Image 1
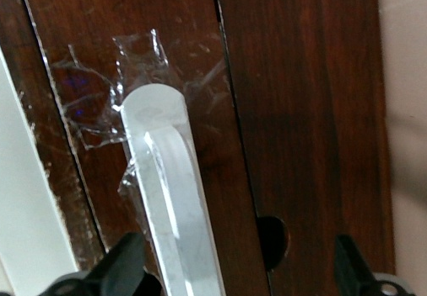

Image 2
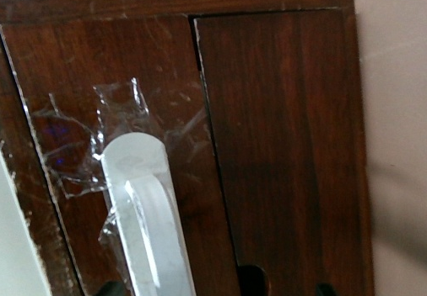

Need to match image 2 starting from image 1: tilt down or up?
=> Up
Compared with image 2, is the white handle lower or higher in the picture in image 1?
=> Higher
